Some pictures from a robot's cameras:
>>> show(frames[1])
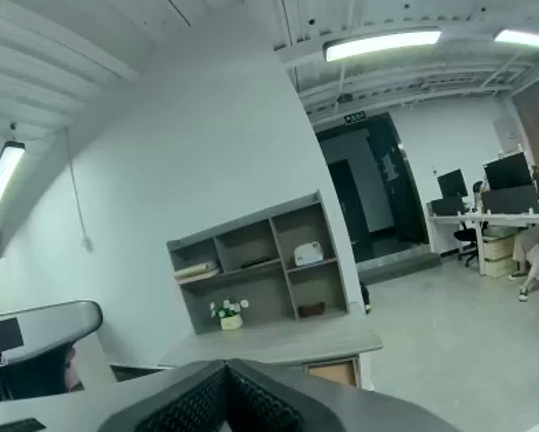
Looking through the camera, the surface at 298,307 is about 102.8 centimetres away.
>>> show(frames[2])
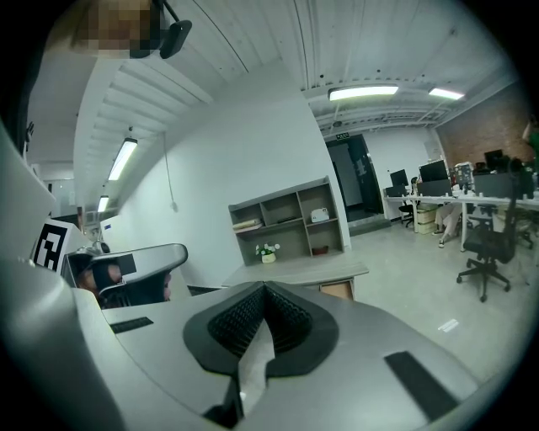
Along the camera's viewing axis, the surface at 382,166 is 261.5 centimetres out.
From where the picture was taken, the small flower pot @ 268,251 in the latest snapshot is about 108.0 centimetres away.
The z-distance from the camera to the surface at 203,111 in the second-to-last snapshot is 120.6 centimetres.
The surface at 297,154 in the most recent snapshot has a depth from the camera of 100.3 centimetres.
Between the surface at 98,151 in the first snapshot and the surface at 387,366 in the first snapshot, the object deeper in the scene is the surface at 98,151 in the first snapshot.
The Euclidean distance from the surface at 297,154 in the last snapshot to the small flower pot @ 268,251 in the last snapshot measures 88.0 centimetres.
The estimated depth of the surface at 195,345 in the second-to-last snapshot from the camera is 90.3 centimetres.
